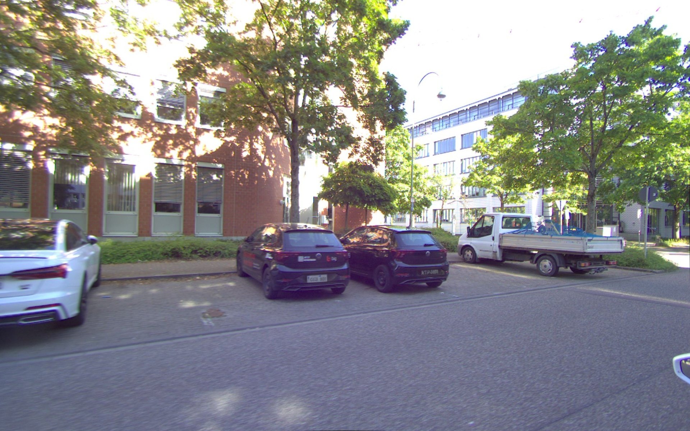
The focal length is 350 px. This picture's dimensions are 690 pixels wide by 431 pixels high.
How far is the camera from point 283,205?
20.9m

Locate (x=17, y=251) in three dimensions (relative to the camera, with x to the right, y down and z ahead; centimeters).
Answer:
(-394, 39, 423)

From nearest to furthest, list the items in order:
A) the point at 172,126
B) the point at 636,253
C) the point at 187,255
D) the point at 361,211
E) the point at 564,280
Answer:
1. the point at 564,280
2. the point at 187,255
3. the point at 636,253
4. the point at 172,126
5. the point at 361,211

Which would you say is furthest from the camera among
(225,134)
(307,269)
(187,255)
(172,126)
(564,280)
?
(225,134)

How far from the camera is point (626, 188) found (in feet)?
97.0

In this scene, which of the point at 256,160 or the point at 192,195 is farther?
the point at 256,160

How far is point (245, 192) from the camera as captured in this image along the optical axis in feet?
57.4

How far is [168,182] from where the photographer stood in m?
15.9

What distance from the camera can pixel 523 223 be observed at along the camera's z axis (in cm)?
1260

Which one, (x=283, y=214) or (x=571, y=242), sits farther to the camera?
(x=283, y=214)

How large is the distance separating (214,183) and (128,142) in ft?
12.3

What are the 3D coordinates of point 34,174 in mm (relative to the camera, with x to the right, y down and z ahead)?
(-11873, -1589, 13424)

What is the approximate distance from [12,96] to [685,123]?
74.2 ft

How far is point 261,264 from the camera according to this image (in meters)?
7.31

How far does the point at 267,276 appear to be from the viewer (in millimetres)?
6764

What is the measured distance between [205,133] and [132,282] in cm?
1020

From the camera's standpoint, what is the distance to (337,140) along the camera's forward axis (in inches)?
451

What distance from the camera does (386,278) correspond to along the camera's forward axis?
25.9ft

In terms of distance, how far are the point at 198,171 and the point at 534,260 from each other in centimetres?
1432

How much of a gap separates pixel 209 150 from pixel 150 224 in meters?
4.13

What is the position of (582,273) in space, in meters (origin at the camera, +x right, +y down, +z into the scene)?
(7.27, 1.66, 10.97)

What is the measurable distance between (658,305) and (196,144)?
16.8 m

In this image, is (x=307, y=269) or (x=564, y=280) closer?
(x=307, y=269)
